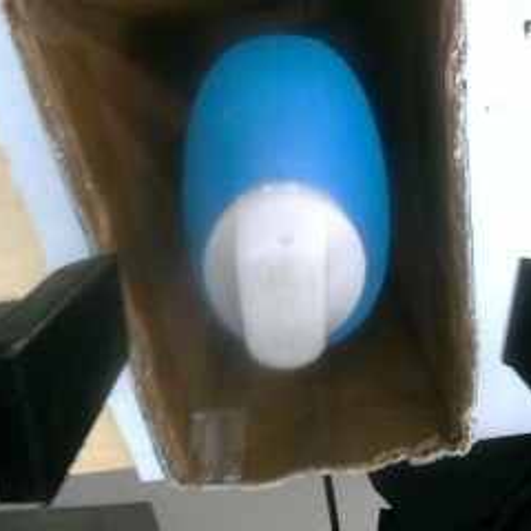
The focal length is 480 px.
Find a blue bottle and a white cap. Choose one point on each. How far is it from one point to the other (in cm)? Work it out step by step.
Blue bottle: at (286, 182), depth ≈ 9.8 cm
White cap: at (286, 255), depth ≈ 8.8 cm
Offset in the image plane ≈ 1.5 cm
Depth offset = 9.8 - 8.8 = 1.0 cm
Distance = sqrt(offset in the image plane^2 + depth offset^2) = sqrt(1.5^2 + 1.0^2) = 1.8 cm
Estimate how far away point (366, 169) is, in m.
0.11
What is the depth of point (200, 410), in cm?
17.1
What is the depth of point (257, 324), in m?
0.09
